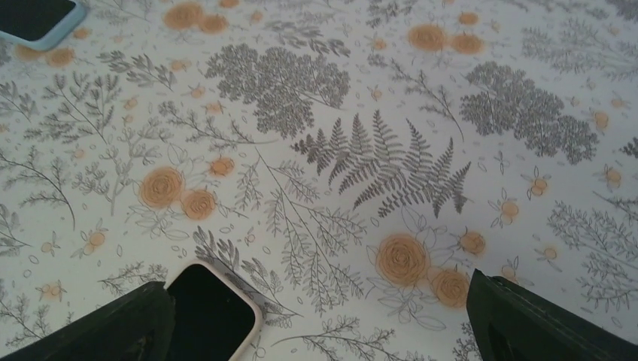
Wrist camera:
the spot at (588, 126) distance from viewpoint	288 millimeters.
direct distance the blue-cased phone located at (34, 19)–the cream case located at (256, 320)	424 millimeters.
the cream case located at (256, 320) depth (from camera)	225 millimeters.
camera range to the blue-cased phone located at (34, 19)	367 millimeters.
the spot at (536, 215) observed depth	257 millimeters.
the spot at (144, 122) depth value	315 millimeters.
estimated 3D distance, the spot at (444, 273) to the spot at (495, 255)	43 millimeters.
